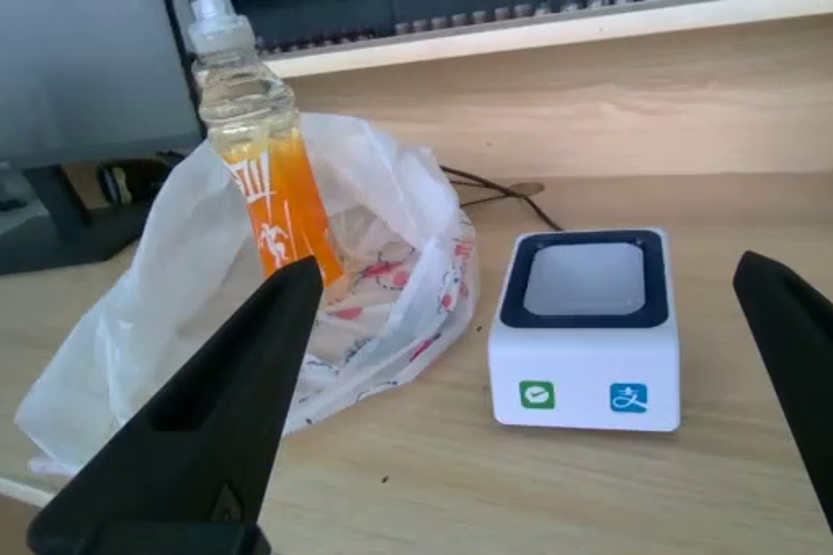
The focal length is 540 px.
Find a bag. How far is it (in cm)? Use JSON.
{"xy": [399, 317], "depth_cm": 37.8}
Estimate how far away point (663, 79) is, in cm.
53.9
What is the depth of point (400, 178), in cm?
44.7
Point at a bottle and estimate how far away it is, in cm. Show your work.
Pixel: (250, 115)
Edge pixels: (223, 159), (300, 128)
Size in pixels = √((300 - 223)² + (159 - 128)²) = 83 px
Actual size ≈ 5.8 cm
Depth = focal length × actual size / size in pixels = 540 × 5.8 / 83 = 37.7 cm
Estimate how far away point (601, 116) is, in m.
0.580
